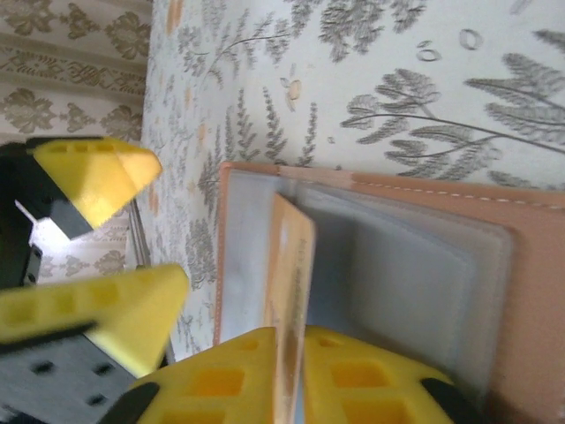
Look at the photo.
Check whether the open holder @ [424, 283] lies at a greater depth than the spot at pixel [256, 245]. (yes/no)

no

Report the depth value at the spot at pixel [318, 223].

That's 11.5 cm.

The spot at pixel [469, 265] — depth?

7.0 cm or so.

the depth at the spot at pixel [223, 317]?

It's 19.1 cm away.

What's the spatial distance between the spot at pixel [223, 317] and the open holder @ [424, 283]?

approx 13.7 cm

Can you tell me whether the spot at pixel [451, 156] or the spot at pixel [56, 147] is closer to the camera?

Going with the spot at pixel [451, 156].

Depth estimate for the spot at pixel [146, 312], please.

It's about 12.0 cm away.

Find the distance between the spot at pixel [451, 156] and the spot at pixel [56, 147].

It's about 20.2 cm.

